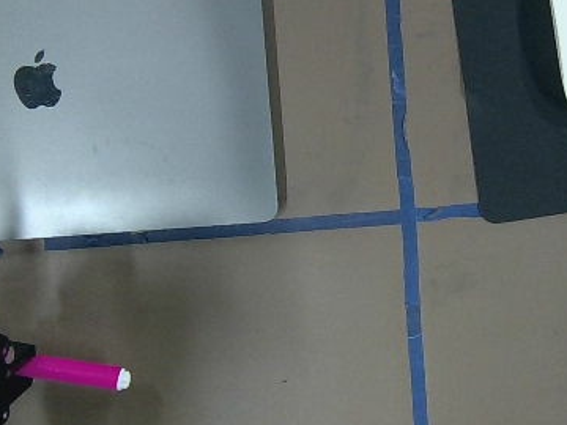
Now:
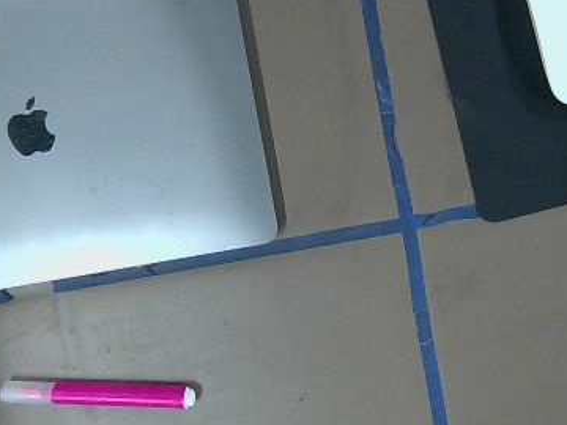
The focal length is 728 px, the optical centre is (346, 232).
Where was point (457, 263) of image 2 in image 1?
[453, 260]
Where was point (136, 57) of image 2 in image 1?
[151, 20]
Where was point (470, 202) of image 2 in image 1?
[473, 200]
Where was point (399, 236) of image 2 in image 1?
[398, 228]
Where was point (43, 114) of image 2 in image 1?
[51, 68]
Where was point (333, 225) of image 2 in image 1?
[333, 210]
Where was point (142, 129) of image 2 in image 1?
[150, 94]
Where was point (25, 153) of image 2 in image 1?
[30, 106]
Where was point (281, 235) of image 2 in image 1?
[280, 215]
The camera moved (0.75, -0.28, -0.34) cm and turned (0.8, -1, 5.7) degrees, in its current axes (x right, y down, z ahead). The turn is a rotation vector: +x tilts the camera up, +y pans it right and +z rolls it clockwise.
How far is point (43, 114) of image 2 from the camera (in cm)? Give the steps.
Match in image 1: (51, 68)
Lens distortion: small
Corrected for the turn = (51, 68) rotated by (-0.8, 1, -5.7) degrees = (52, 109)
Shift in x = 52 − 43 = 9 px, too small to triangulate
Depth by eye ≈ 49.2 cm
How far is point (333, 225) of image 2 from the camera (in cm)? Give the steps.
Match in image 1: (333, 210)
Lens distortion: small
Corrected for the turn = (333, 210) rotated by (-0.8, 1, -5.7) degrees = (344, 221)
Shift in x = 344 − 333 = 11 px
Pixels from centre = 344 − 346 = -2 px
Depth = (focal length × move right − pixels from centre × move ahead) ÷ shift = (728 × 0.75 − (-2) × (-0.34)) ÷ 11 = (546 − 0.68) ÷ 11 = 545.32 ÷ 11 = 49.6 cm
